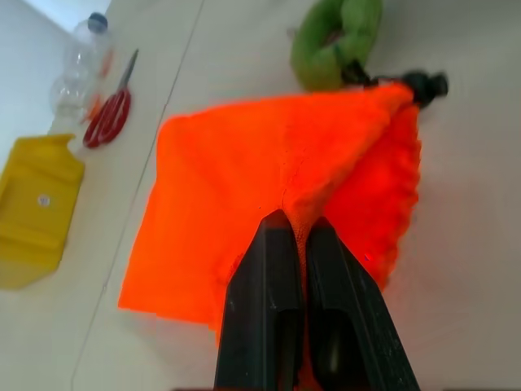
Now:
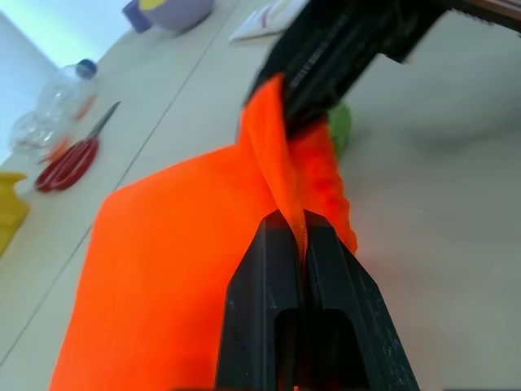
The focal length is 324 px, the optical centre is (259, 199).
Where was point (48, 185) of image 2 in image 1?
[96, 139]
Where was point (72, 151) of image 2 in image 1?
[107, 105]
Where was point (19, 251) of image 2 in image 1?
[88, 200]
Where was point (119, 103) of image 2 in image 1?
[138, 50]
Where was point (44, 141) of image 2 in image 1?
[80, 101]
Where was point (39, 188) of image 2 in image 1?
[88, 145]
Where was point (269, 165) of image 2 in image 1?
moved
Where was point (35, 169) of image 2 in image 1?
[79, 128]
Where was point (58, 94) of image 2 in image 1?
[79, 56]
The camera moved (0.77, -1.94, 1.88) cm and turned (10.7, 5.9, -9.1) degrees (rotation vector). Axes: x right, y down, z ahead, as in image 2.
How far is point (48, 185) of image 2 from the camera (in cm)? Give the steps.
Match in image 1: (96, 139)
Lens distortion: small
Without the rotation = (96, 139) rotated by (-10.7, -5.9, 9.1) degrees = (64, 170)
Disparity in x = 64 - 48 = 16 px
Pixels from centre = 64 - 259 = -195 px
Depth = (focal length * move right - pixels from centre * move ahead) / disparity = (324 * 0.77 - (-195) * 1.88) / 16 = (249.48 - (-366.6)) / 16 = 616.08 / 16 = 38.5 cm
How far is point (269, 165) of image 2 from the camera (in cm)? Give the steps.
Match in image 1: it moved, so can't triangulate
Estimated depth ~ 9.7 cm
